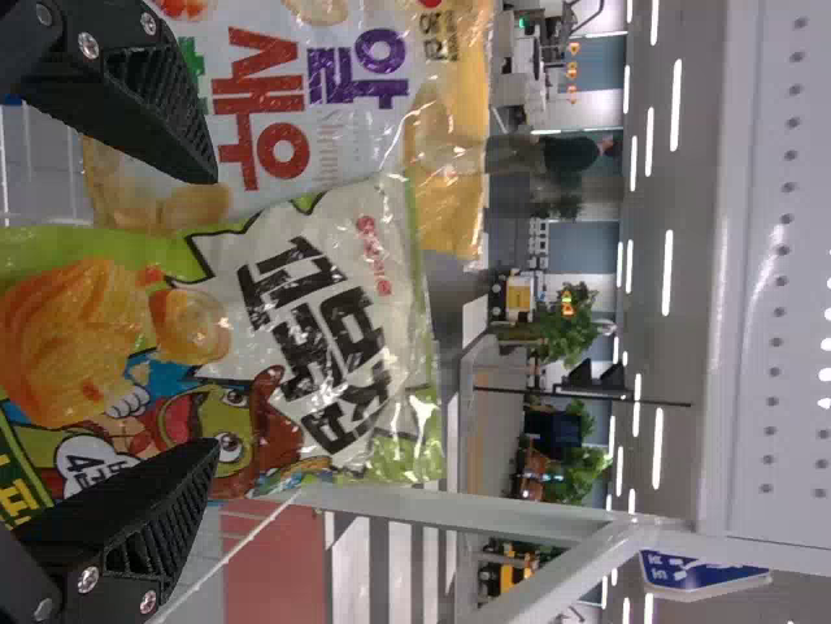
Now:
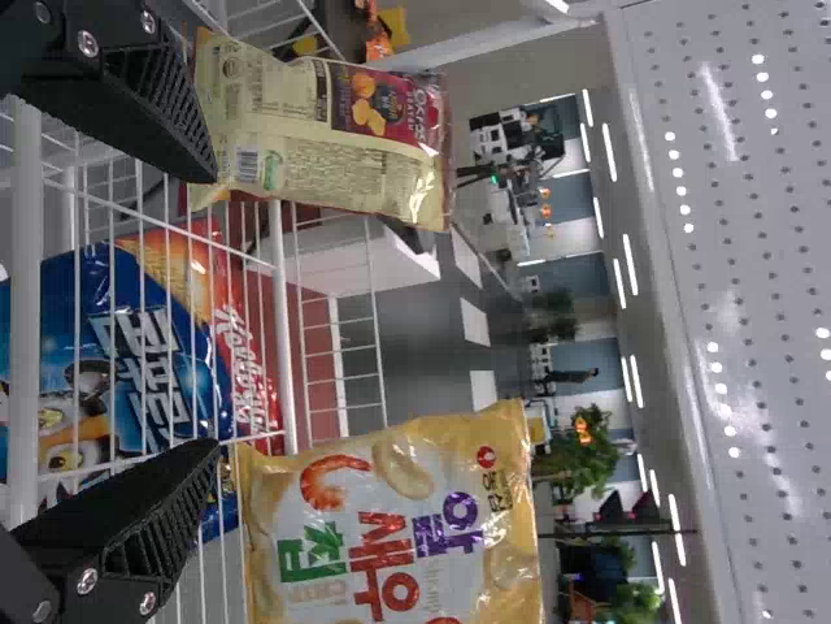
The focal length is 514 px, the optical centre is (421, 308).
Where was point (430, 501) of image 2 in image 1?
[338, 31]
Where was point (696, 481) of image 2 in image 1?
[733, 35]
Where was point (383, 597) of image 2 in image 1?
[259, 155]
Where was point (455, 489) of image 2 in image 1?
[377, 25]
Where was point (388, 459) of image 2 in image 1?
out of view
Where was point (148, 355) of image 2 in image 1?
out of view
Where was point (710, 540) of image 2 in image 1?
[733, 122]
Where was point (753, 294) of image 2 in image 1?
out of view
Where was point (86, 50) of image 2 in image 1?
on the gripper
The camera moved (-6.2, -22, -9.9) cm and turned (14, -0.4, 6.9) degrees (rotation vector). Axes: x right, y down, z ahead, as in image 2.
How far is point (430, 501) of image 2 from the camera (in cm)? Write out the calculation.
Match in image 1: (338, 31)
Lens distortion: small
With the camera's turn undone = (338, 31) rotated by (-14, 0.4, -6.9) degrees = (326, 187)
Parallax in y = 187 − 501 = -314 px
Pixels from centre = 187 − 308 = -121 px
Depth = (focal length × move down − pixels from centre × move ahead) / parallax = (514 × (-22) − (-121) × (-9.9)) / (-314) = (-11308 − 1197.9) / (-314) = -12505.9 / (-314) = 39.8 cm
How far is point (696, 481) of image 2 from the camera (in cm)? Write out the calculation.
Match in image 1: (733, 35)
Lens distortion: small
With the camera's turn undone = (733, 35) rotated by (-14, 0.4, -6.9) degrees = (683, 148)
Parallax in y = 148 − 481 = -333 px
Pixels from centre = 148 − 308 = -160 px
Depth = (focal length × move down − pixels from centre × move ahead) / parallax = (514 × (-22) − (-160) × (-9.9)) / (-333) = (-11308 − 1584) / (-333) = -12892 / (-333) = 38.7 cm
